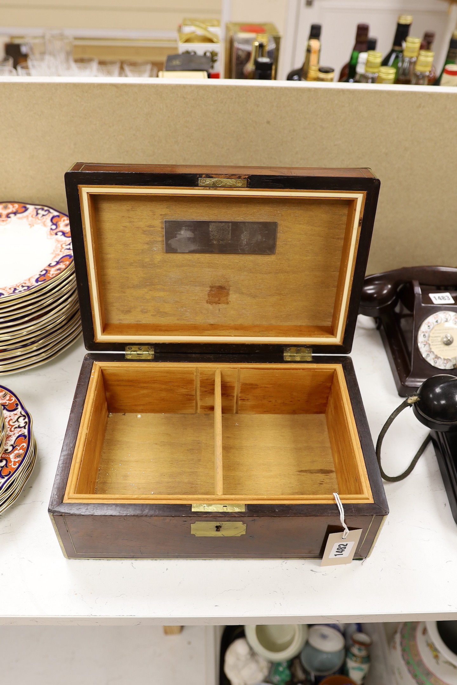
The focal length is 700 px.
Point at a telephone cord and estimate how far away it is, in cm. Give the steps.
Pixel: (383, 433)
Edge pixels: (394, 482), (406, 397)
Apparent size = sqrt((406 - 394)^2 + (482 - 397)^2) = 86 px
True size ≈ 9.1 cm
Distance from the camera = focal length * true size / apparent size = 700 * 9.1 / 86 = 74.1 cm
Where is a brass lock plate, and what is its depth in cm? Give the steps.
Pixel: (218, 529)
Edge pixels: (190, 529), (245, 529)
Apparent size = 245 - 190 = 55 px
True size ≈ 5.2 cm
Distance from the camera = focal length * true size / apparent size = 700 * 5.2 / 55 = 66.2 cm
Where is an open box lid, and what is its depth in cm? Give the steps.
Pixel: (218, 253)
Edge pixels: (73, 251), (367, 256)
Apparent size = sqrt((367 - 73)^2 + (256 - 251)^2) = 294 px
True size ≈ 32.2 cm
Distance from the camera = focal length * true size / apparent size = 700 * 32.2 / 294 = 76.7 cm
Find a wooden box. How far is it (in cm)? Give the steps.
Pixel: (216, 364)
Edge pixels: (205, 555), (230, 169)
Apparent size = sqrt((230 - 205)^2 + (555 - 169)^2) = 387 px
True size ≈ 43.0 cm
Distance from the camera = focal length * true size / apparent size = 700 * 43.0 / 387 = 77.8 cm
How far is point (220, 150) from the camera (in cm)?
89.8
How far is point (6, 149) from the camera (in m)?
0.895
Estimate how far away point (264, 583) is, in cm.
70.4
